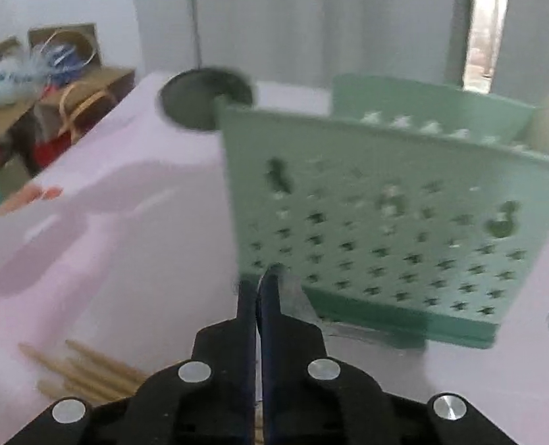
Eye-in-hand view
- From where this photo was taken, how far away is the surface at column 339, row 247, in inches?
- 8.7 inches
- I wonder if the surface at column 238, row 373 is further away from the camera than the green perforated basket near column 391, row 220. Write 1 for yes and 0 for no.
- 0
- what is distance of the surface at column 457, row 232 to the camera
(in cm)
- 18.9 centimetres
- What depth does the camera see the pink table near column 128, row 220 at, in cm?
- 34.1 centimetres
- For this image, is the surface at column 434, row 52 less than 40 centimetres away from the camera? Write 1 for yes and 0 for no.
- 0
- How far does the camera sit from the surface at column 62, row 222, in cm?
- 34.1 centimetres
